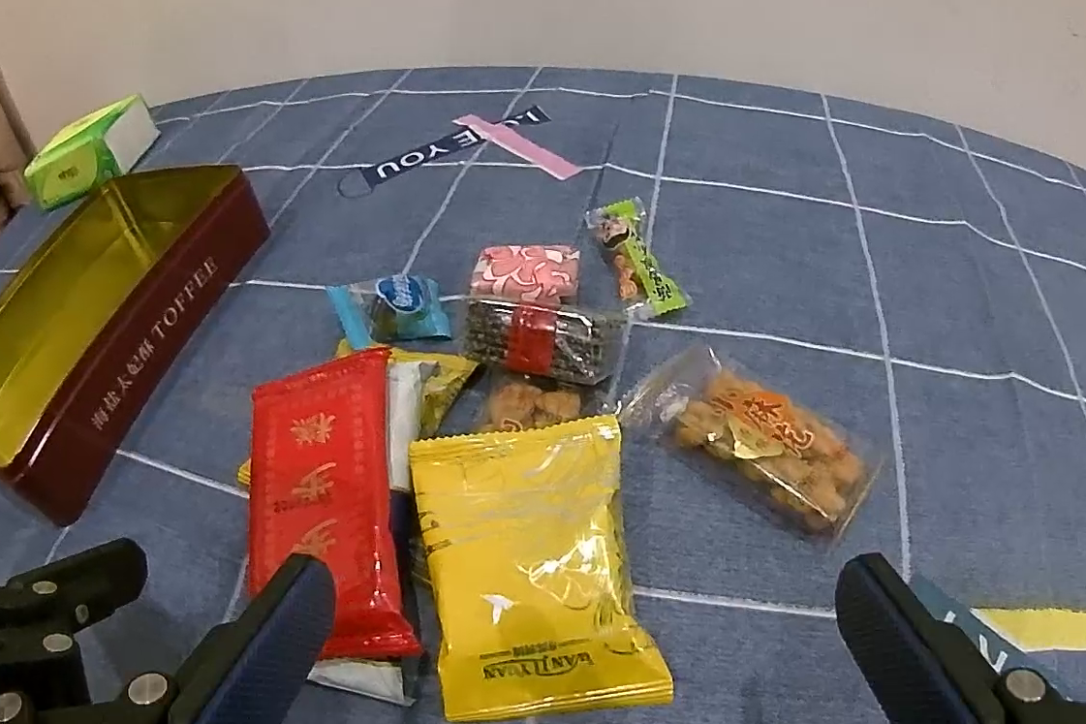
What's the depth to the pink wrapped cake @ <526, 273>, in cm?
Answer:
That's 26.4 cm.
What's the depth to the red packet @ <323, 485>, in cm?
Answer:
That's 18.1 cm.
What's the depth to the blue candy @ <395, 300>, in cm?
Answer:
That's 25.8 cm.
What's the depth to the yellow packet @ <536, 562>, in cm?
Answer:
That's 17.7 cm.
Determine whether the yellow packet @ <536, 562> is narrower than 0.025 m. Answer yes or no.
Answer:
No.
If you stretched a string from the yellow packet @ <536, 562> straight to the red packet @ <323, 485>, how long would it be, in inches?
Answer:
It's about 2.9 in.
